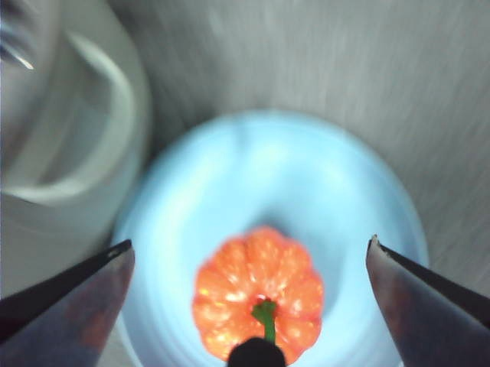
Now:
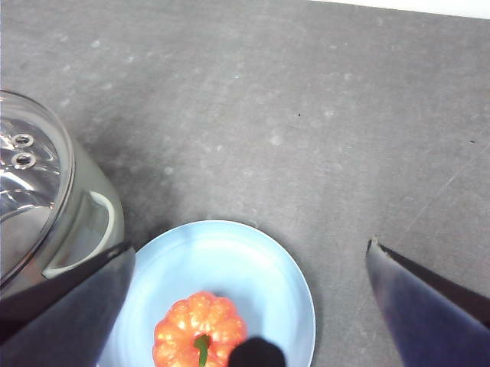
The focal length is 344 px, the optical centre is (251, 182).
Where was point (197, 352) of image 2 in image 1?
[257, 323]
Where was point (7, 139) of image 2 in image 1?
out of view
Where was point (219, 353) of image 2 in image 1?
[289, 331]
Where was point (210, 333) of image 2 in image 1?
[277, 299]
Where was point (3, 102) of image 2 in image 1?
out of view
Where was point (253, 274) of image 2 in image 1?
[334, 200]
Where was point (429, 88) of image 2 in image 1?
out of view
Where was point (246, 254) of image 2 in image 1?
[326, 170]
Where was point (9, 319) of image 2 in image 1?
on the gripper
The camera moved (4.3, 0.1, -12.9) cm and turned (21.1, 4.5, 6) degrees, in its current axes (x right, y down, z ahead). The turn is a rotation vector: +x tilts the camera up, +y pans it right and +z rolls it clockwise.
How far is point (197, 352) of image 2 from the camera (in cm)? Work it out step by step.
Match in image 1: (257, 323)
Lens distortion: small
Without the rotation = (257, 323) rotated by (-21.1, -4.5, -6) degrees = (254, 507)
Disparity in y = 507 − 352 = 155 px
Pixels from centre = 507 − 182 = 325 px
Depth = (focal length × move down − pixels from centre × move ahead) / disparity = (344 × 0.1 − 325 × (-12.9)) / 155 = (34.4 − (-4192.5)) / 155 = 4226.9 / 155 = 27.3 cm
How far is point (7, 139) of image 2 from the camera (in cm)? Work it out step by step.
Match in image 1: out of view, so can't triangulate
Depth ≈ 32.9 cm
